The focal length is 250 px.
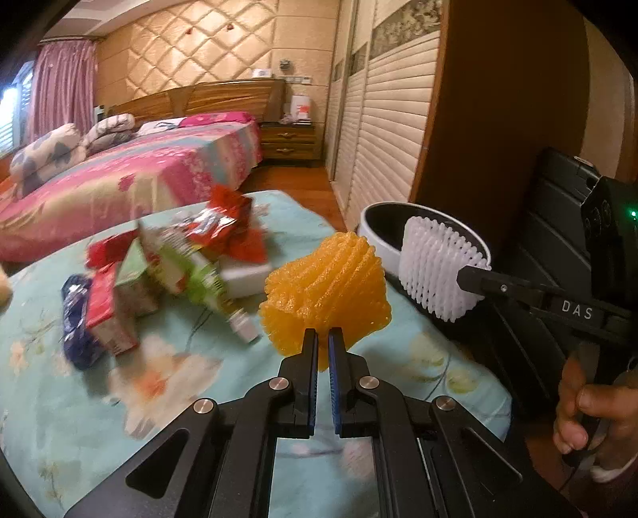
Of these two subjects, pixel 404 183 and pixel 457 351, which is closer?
pixel 457 351

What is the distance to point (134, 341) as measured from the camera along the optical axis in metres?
0.163

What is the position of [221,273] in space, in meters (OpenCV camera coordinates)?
(-0.077, 0.000, 0.188)

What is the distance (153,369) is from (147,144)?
125.3 cm

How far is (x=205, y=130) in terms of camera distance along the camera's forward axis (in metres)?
1.161

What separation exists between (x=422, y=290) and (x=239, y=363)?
148mm

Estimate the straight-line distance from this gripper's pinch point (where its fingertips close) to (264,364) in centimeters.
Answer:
6.2

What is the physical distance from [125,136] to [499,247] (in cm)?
243.2

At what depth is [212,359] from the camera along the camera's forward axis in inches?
6.58

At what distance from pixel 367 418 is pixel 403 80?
2.728ft

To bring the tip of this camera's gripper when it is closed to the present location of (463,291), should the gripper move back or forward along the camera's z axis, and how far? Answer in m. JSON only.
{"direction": "forward", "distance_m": 0.027}

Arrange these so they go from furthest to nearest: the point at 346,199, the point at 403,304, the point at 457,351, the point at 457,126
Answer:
the point at 346,199 > the point at 457,126 > the point at 403,304 > the point at 457,351

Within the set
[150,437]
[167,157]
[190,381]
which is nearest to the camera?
[150,437]

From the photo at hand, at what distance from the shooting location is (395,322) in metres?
0.207

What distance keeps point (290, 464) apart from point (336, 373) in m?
0.089

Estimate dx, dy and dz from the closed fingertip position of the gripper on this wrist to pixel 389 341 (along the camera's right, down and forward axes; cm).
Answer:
(5.6, 1.9, 6.1)

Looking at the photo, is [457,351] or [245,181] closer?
[457,351]

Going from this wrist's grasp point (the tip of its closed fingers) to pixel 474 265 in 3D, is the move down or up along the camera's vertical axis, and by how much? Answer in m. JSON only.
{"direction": "up", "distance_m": 0.040}

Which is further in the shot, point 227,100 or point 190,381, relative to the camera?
point 227,100

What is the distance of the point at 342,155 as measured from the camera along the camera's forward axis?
5.130ft

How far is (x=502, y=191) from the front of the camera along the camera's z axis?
463 mm

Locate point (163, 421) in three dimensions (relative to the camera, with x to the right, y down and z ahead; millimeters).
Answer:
(-105, 99, 122)

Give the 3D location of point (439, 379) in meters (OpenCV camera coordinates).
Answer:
(0.091, 0.080, 0.165)

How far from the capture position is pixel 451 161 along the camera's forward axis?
1.373 feet

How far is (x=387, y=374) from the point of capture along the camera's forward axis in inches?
6.65

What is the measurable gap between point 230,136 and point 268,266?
1339mm

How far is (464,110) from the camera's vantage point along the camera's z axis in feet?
1.134
